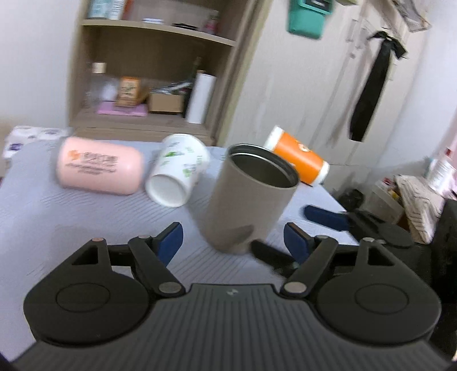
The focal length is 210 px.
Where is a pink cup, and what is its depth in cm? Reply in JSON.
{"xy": [94, 165], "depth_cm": 20.0}
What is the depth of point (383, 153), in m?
1.181
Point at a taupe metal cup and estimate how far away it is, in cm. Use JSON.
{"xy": [256, 184], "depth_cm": 17.2}
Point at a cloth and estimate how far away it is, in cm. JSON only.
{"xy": [62, 224], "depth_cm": 17.2}
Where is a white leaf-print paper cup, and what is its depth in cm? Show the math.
Pixel: (183, 159)
Opposite edges: (156, 161), (198, 179)
Size in the image = √((198 − 156)² + (179 − 161)²) = 46 px
Real size ≈ 5.7 cm
Depth = focal length × real size / size in the image = 210 × 5.7 / 46 = 26.0 cm
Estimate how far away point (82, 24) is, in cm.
35.6
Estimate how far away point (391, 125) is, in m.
1.054
